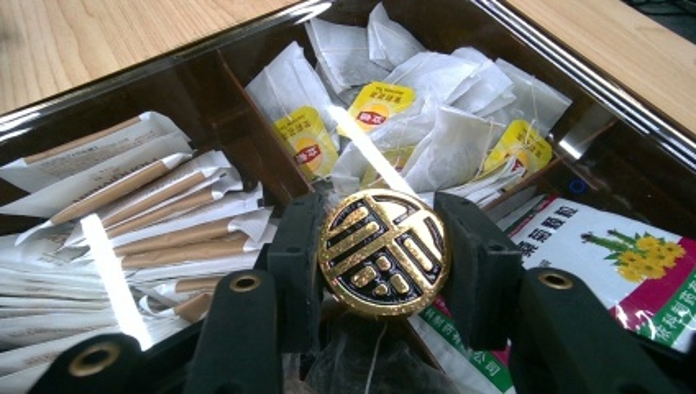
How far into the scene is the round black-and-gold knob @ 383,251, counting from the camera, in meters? Roughly 0.087 m.
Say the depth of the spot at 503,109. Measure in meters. Roughly 0.163 m.
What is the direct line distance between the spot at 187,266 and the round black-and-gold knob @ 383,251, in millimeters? Roughly 70 mm.
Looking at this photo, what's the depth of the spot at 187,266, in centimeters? Roughly 11.9 cm.
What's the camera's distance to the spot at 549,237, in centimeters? Roughly 13.8 cm.
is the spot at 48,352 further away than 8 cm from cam Yes.
